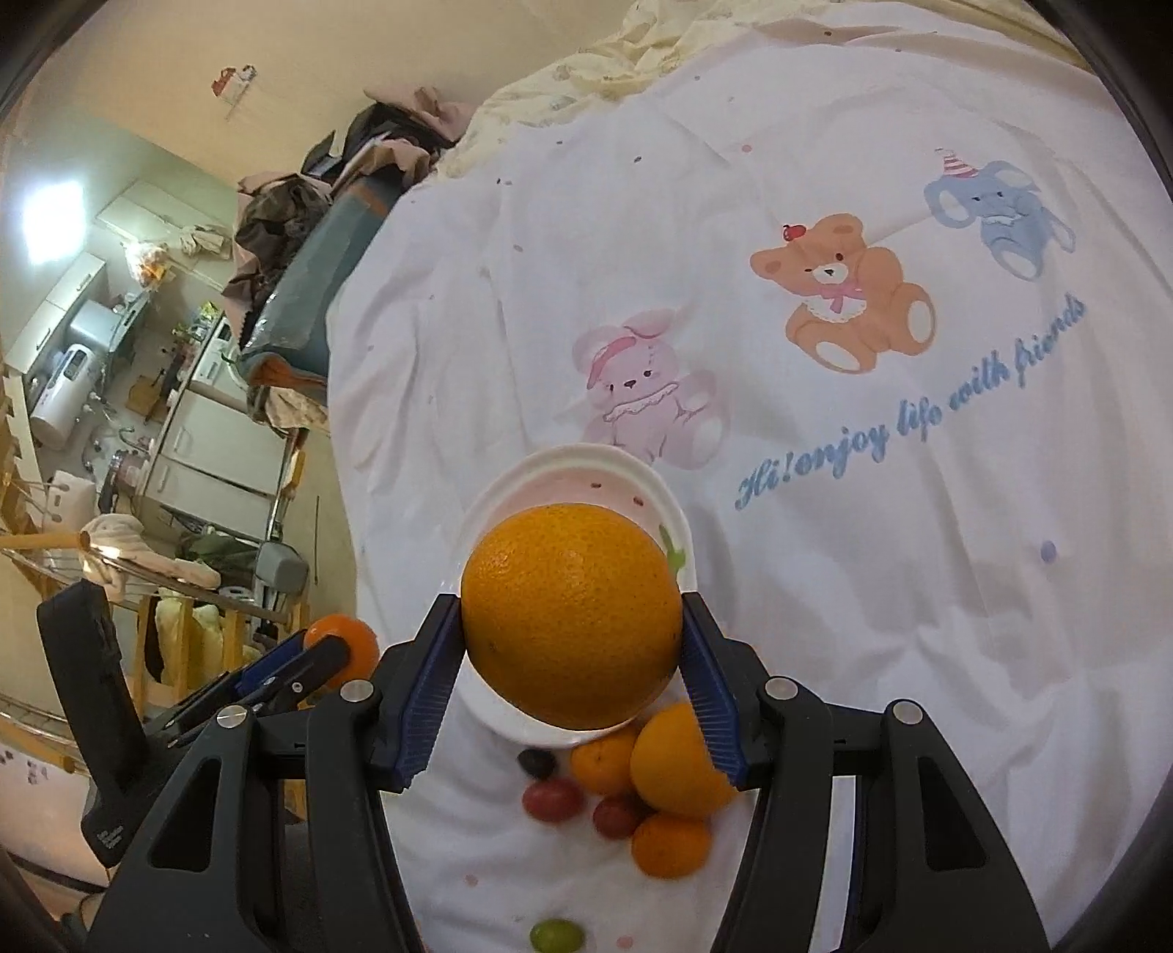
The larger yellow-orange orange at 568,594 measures 53 millimetres across.
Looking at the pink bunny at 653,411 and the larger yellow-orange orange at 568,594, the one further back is the pink bunny.
